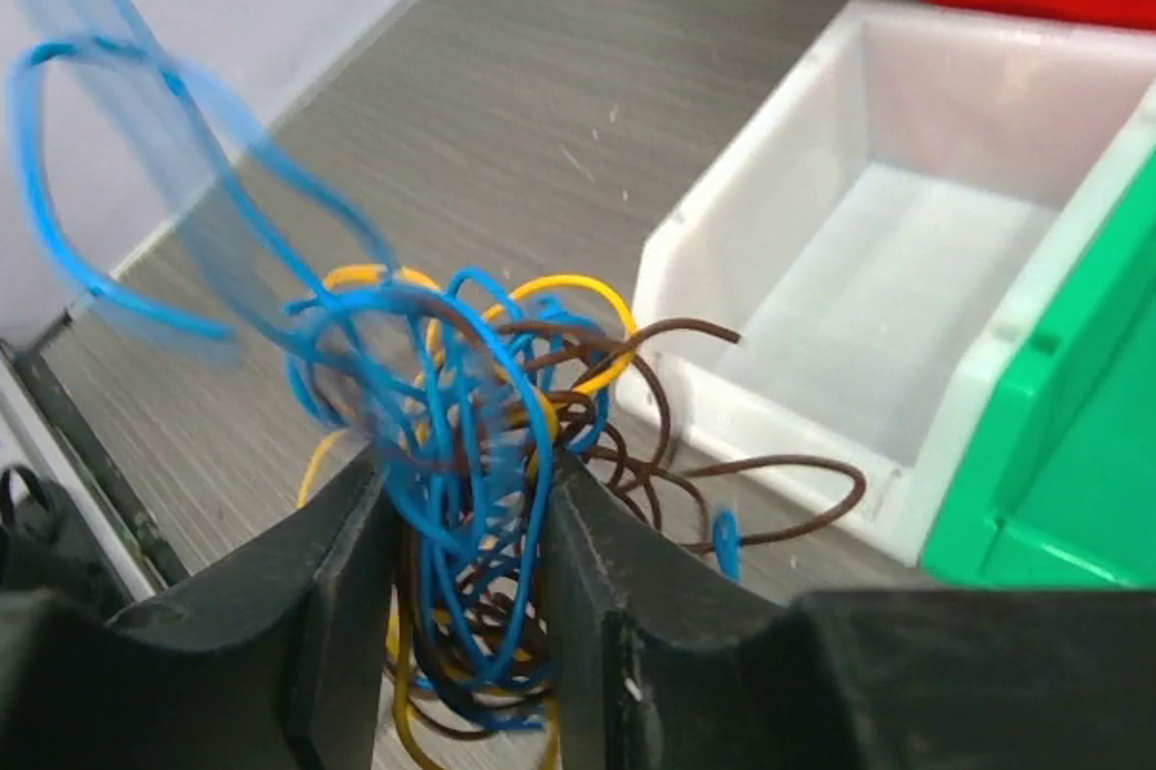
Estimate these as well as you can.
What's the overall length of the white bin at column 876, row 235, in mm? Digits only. 182
